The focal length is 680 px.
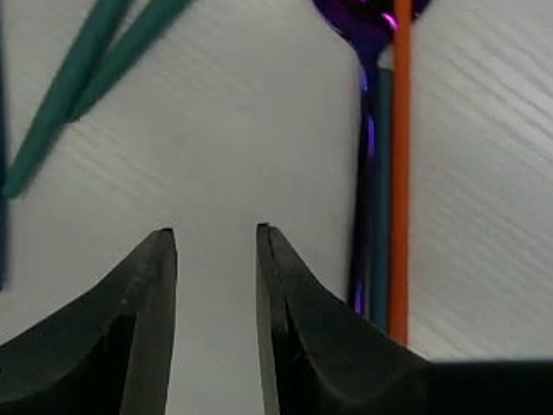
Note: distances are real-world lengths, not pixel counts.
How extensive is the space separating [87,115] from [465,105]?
107 mm

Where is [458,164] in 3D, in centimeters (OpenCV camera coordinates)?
(5.0, -1.2, 19.0)

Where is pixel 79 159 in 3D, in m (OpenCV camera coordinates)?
(-0.059, -0.014, 0.197)

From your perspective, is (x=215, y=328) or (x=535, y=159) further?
(x=215, y=328)

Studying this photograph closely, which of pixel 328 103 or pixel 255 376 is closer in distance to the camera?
pixel 328 103

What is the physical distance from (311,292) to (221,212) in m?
0.097

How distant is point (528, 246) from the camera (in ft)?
0.641

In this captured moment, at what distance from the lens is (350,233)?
198mm

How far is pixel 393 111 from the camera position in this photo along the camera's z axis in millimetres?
185

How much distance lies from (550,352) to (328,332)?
5.46 inches

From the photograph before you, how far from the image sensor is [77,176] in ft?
0.651

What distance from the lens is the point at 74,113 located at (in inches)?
7.56

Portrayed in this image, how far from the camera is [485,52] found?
0.181 metres

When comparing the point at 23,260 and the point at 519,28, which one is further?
the point at 23,260

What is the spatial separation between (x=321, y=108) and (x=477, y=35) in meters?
0.046

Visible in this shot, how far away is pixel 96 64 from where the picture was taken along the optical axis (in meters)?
0.188

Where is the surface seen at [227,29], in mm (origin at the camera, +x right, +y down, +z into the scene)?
(-13, -49, 184)

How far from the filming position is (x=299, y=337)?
88mm

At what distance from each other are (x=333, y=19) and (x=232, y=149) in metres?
0.046

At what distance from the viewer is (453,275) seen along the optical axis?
19.9 cm
